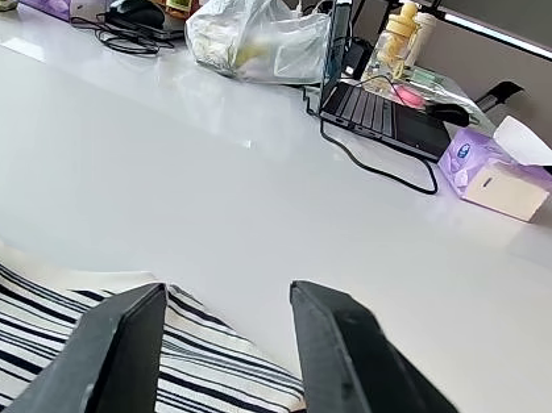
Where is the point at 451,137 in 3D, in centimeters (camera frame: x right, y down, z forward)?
(33.7, -12.9, 85.2)

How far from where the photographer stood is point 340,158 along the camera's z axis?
0.544m

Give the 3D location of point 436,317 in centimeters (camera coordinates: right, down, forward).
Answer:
(12.0, 8.4, 30.6)

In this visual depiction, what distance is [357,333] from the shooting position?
0.228 ft

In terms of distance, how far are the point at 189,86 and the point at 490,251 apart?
0.441m

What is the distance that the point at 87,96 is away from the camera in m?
0.441

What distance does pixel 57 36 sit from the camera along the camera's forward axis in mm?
592

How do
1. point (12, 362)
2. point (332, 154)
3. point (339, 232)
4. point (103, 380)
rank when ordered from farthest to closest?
point (332, 154) → point (339, 232) → point (12, 362) → point (103, 380)

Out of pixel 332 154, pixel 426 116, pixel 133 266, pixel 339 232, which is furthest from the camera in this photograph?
pixel 426 116

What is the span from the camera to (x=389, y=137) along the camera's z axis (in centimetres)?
67.4

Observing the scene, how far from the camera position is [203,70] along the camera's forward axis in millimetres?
694

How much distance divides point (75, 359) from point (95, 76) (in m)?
0.514

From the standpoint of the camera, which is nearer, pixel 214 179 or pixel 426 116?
pixel 214 179

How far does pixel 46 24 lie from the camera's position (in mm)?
627

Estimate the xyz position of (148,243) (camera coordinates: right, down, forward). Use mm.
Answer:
(-86, 25, 263)

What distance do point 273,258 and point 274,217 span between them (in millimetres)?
61

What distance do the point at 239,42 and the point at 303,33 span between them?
10.8 centimetres

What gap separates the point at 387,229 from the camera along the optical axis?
1.338 feet

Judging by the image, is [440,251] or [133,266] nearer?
[133,266]

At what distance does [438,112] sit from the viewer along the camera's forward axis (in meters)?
0.993

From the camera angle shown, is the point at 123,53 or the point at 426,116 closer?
the point at 123,53

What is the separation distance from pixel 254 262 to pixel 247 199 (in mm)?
91

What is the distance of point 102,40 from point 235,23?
216mm
